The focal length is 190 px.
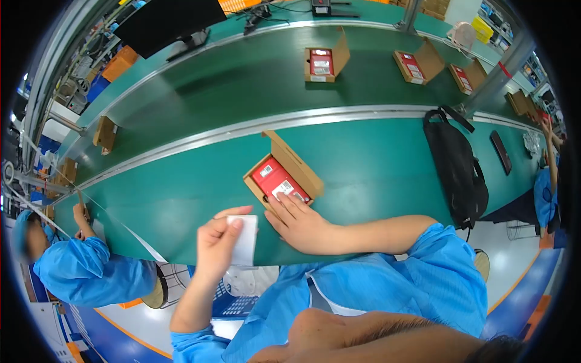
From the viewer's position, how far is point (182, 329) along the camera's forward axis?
21.4cm

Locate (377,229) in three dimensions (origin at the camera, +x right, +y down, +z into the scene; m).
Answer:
(0.160, 0.074, 0.296)

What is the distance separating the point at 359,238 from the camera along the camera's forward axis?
29.6 cm

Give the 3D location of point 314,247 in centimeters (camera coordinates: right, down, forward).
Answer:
(4.9, 10.4, 31.0)

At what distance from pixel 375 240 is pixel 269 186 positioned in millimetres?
230

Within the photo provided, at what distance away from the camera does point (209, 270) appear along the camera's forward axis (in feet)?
0.720

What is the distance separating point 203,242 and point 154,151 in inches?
16.92

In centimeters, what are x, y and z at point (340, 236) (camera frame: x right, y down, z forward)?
(9.4, 8.4, 30.4)

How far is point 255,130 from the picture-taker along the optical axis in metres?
0.421

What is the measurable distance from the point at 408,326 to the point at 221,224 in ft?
0.778

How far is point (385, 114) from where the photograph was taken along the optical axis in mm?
394

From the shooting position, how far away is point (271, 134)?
0.291 metres

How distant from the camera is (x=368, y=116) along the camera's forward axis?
401mm

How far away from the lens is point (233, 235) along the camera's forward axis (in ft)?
0.781

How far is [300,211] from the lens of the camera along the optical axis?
1.109ft
